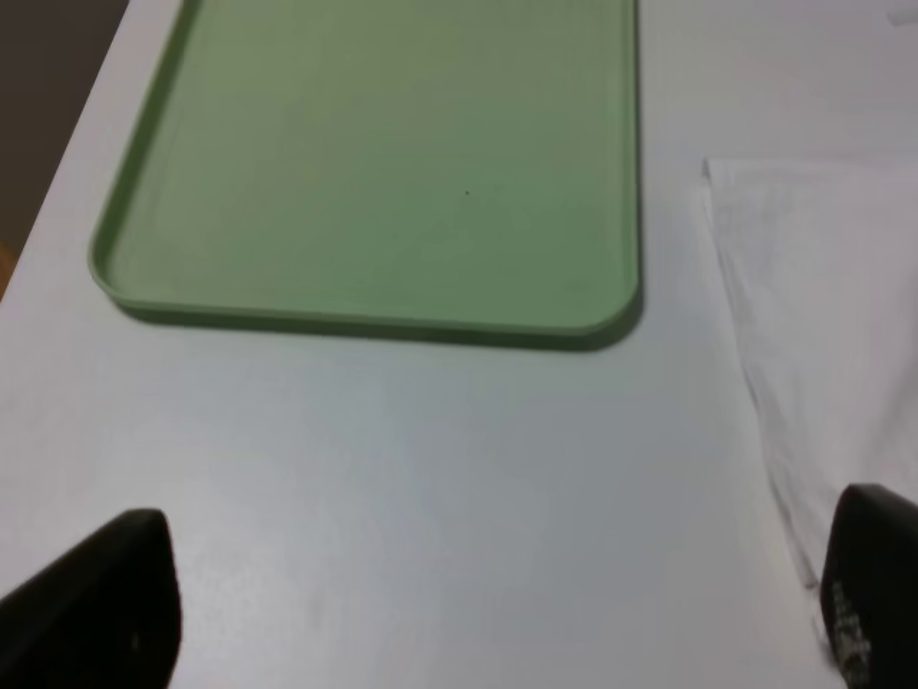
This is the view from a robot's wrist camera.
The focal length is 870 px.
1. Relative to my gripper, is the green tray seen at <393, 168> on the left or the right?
Confirmed: left.
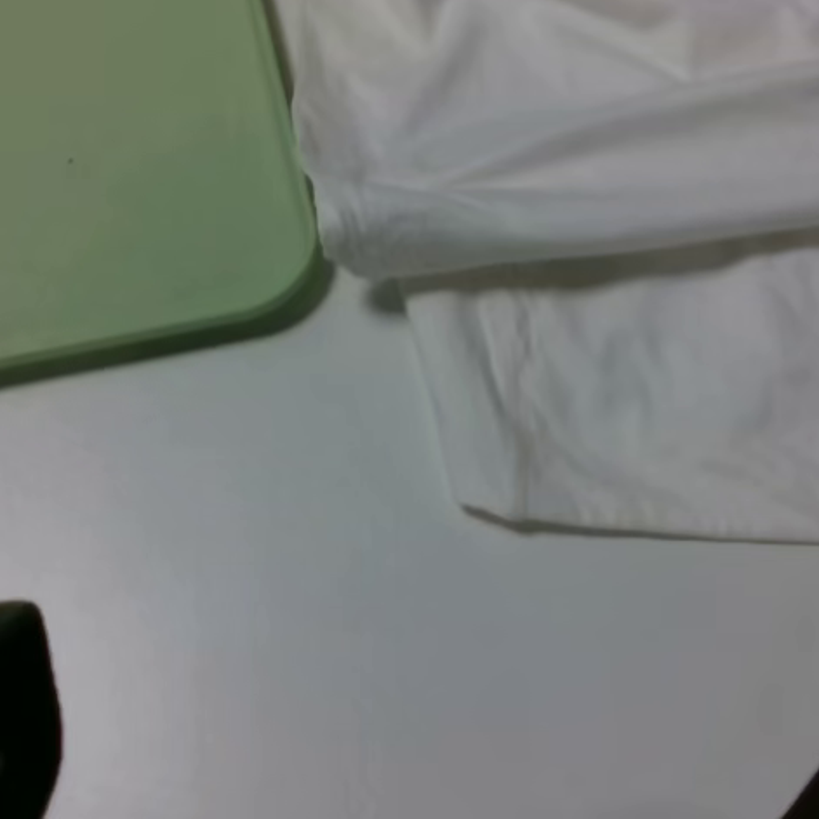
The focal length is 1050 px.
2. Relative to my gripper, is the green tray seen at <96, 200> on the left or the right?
Confirmed: left.
